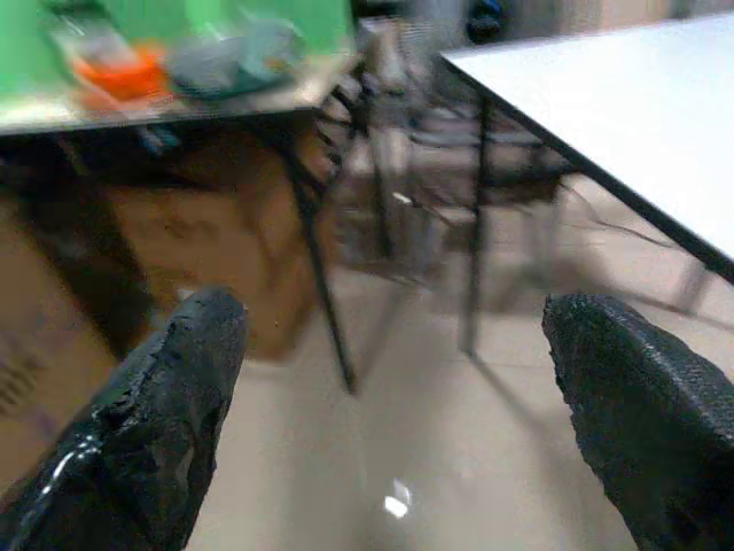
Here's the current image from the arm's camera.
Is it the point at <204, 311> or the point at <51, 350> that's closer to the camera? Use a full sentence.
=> Comparing the point at <204, 311> with the point at <51, 350>, the nearer to the camera is the point at <204, 311>.
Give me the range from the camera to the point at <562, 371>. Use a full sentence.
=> In camera coordinates, the point at <562, 371> has a depth of 96 mm.
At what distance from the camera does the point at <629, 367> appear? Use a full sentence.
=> The depth of the point at <629, 367> is 74 mm.
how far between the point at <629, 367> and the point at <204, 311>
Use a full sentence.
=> Between the point at <629, 367> and the point at <204, 311>, the distance is 72 mm.
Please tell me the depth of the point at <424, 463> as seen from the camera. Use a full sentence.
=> The estimated depth of the point at <424, 463> from the camera is 875 mm.
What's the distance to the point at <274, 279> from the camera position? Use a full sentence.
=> The distance from the camera to the point at <274, 279> is 1061 mm.
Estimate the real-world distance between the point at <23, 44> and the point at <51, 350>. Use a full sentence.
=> The actual distance between the point at <23, 44> and the point at <51, 350> is close to 616 mm.
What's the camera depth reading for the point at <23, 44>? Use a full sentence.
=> The picture puts the point at <23, 44> at a depth of 905 mm.
